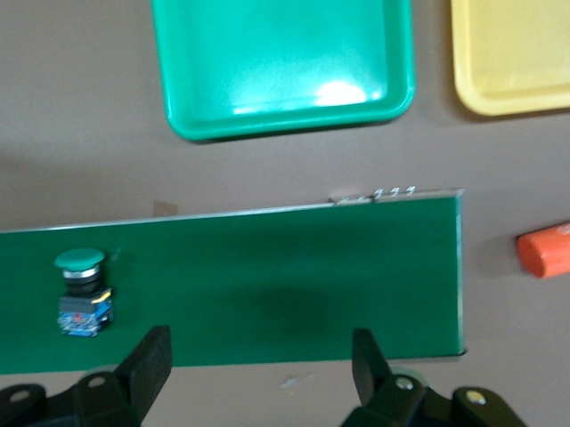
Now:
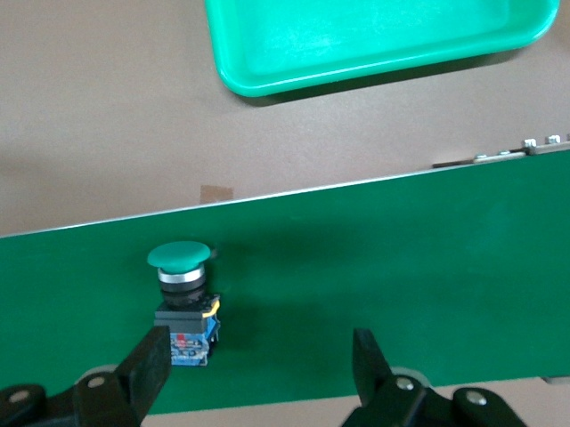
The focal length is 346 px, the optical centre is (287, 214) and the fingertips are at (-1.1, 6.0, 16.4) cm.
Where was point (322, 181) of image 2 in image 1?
[246, 204]
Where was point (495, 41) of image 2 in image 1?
[371, 113]
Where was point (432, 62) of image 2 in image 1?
[324, 125]
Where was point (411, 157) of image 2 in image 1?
[313, 191]
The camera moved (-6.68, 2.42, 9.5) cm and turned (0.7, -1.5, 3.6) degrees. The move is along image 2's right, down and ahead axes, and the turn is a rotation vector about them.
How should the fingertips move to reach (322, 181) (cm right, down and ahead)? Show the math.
Same point in image 1: (246, 204)
Lens distortion: small
Without the rotation = (246, 204) rotated by (-0.7, 1.5, -3.6) degrees = (255, 211)
Disparity in x = 255 - 322 = -67 px
Pixels from centre = 255 - 287 = -32 px
Depth = (focal length · move right - pixels from centre · move ahead) / disparity = (346 · (-6.68) - (-32) · 9.5) / (-67) = (-2311.28 - (-304)) / (-67) = -2007.28 / (-67) = 30.0 cm
Right of the camera = (x - centre x) · depth / focal length = (322 - 287) · 30.0 / 346 = 3.0 cm
Down from the camera = (y - centre y) · depth / focal length = (181 - 214) · 30.0 / 346 = -2.9 cm
Offset = (right, down, depth) - fingertips = (3.0, -2.9, 30.0) - (-1.1, 6.0, 16.4) = (4.1, -8.9, 13.6) cm
Between the fingers? no
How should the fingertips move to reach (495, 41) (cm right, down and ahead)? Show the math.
Same point in image 1: (371, 113)
Lens distortion: small
Without the rotation = (371, 113) rotated by (-0.7, 1.5, -3.6) degrees = (374, 112)
Disparity in x = 374 - 495 = -121 px
Pixels from centre = 374 - 287 = 87 px
Depth = (focal length · move right - pixels from centre · move ahead) / disparity = (346 · (-6.68) - 87 · 9.5) / (-121) = (-2311.28 - 826.5) / (-121) = -3137.78 / (-121) = 25.9 cm
Right of the camera ≈ 15.8 cm
Down from the camera ≈ -13.1 cm
Offset = (right, down, depth) - fingertips = (15.8, -13.1, 25.9) - (-1.1, 6.0, 16.4) = (16.9, -19.1, 9.5) cm
Between the fingers? no
